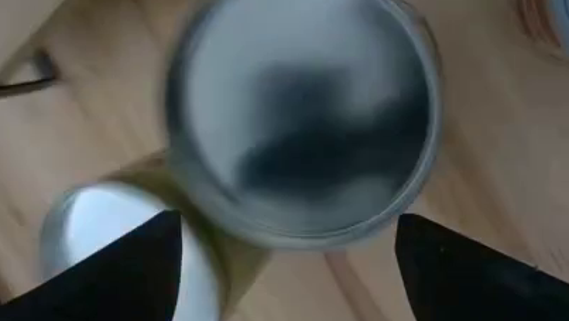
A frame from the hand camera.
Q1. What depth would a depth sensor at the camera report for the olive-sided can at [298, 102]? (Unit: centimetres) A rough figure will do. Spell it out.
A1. eleven centimetres

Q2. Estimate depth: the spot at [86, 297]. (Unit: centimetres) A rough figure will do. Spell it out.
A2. six centimetres

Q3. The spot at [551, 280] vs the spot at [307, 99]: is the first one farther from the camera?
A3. nope

